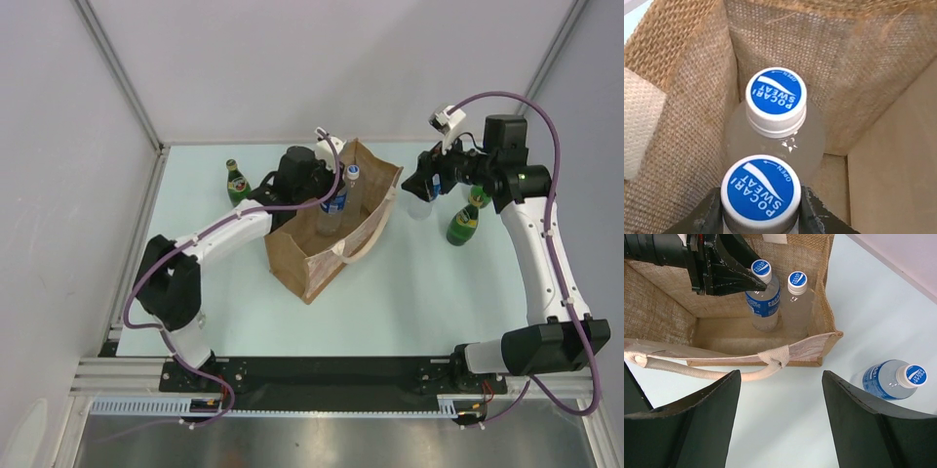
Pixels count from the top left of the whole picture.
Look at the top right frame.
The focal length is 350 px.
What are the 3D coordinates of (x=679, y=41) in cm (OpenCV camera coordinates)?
(-4.0, -2.9, 13.7)

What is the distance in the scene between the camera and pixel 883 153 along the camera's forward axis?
283 millimetres

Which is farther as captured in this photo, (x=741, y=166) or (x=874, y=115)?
(x=874, y=115)

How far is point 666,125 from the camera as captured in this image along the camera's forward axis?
0.461 ft

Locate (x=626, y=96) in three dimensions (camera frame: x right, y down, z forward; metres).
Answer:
(-0.051, -0.007, 0.113)

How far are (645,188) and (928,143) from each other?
17.5cm

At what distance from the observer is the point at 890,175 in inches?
10.72

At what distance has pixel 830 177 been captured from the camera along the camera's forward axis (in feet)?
1.149

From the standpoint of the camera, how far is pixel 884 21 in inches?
6.49

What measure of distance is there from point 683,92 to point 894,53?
4.37 inches

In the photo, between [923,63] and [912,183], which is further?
[912,183]

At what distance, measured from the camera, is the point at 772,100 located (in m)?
0.162

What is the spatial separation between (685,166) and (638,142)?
4.8 cm

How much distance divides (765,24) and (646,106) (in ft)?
0.245

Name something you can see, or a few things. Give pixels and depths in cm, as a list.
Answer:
- beverage (759, 193): 12.3 cm

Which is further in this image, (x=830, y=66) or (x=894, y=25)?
(x=830, y=66)

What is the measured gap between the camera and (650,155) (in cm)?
13.2

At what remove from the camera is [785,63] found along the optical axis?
19.0 cm
